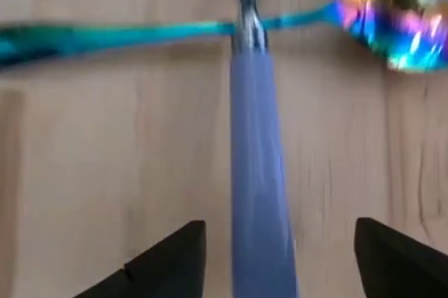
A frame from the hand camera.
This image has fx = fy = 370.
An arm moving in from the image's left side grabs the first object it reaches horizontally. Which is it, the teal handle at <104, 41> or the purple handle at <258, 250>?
The teal handle.
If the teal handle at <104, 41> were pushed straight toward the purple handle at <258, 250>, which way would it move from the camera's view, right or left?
Right.
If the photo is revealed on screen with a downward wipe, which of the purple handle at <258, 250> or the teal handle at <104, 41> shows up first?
The teal handle.
